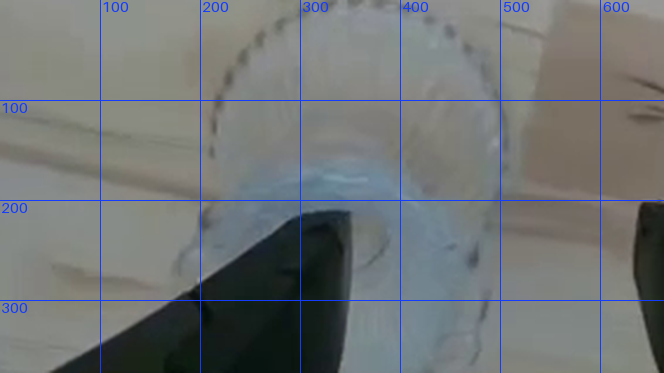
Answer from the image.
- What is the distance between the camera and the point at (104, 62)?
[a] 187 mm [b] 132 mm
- [a]
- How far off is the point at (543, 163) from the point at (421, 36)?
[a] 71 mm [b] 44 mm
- [b]
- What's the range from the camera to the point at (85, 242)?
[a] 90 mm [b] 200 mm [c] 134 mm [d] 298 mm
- [b]
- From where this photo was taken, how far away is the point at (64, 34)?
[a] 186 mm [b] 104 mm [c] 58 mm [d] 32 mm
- [a]
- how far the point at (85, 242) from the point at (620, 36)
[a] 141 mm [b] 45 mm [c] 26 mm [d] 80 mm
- [a]
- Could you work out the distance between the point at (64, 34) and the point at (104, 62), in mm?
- 11 mm
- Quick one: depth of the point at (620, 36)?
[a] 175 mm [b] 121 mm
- [a]
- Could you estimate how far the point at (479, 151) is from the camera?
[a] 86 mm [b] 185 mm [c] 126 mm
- [b]
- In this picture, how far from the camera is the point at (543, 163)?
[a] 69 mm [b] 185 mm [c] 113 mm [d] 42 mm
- [b]
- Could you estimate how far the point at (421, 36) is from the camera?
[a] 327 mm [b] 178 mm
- [b]
